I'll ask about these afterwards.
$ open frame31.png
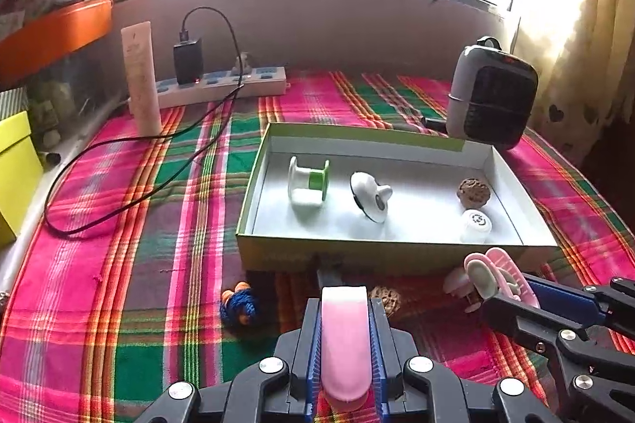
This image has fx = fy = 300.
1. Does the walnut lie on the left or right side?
right
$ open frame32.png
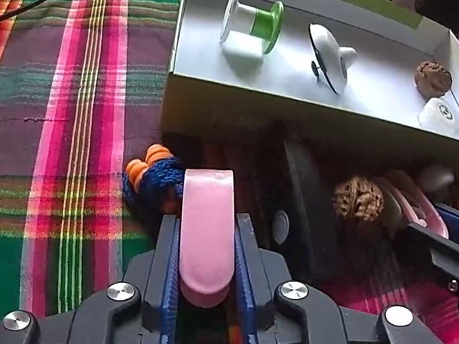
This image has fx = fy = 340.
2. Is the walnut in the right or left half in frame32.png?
right
